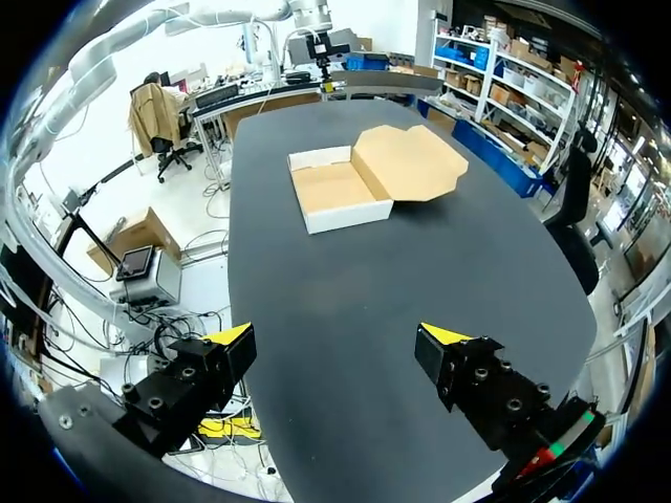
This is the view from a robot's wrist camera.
Prompt: How far does pixel (307, 265) sit from pixel (302, 113) in metres?
Response: 0.666 m

Prompt: what depth is pixel (302, 113) at
(in metres)
Response: 0.701 m

Prompt: Depth-wise, pixel (483, 222) or pixel (307, 265): which comes first?
Response: pixel (307, 265)

Prompt: What is the distance between the camera and pixel (206, 96) in metres?
Response: 1.026 m

Prompt: What's the distance to pixel (457, 97) from the camera position in metres?
Response: 2.465 m

Prompt: Can you tell me whether pixel (466, 263) or pixel (158, 244) is closer to the camera?
Response: pixel (466, 263)

Prompt: Give me the direct distance from pixel (206, 96) to pixel (466, 263). (in metres)
Response: 1.701 m

